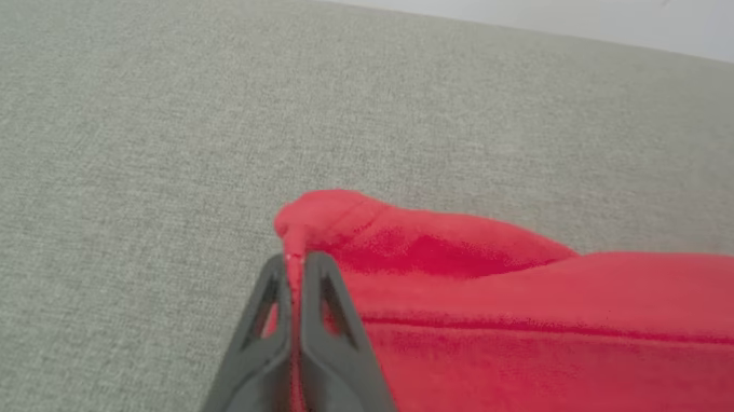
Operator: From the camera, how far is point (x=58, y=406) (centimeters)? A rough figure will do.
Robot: I'd say 13 cm.
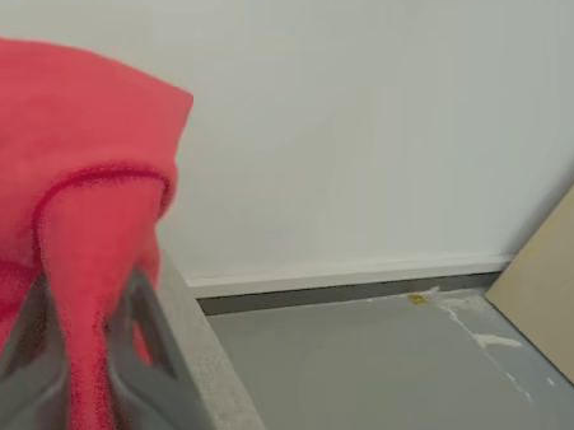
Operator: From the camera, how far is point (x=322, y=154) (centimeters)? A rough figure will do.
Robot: I'd say 72 cm.
